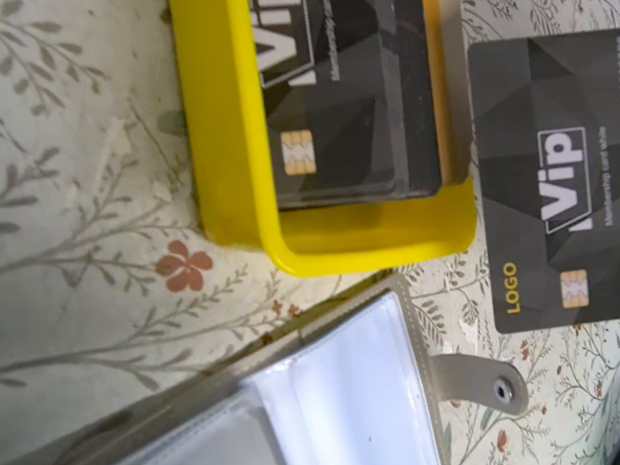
In camera coordinates, the point at column 311, row 310 has a depth of 17.7 cm.
Looking at the point at column 174, row 308 and the point at column 517, row 462, what sits nearer the lens is the point at column 174, row 308.
The distance of the point at column 556, row 303 from the point at column 89, row 268 is about 12.7 cm.
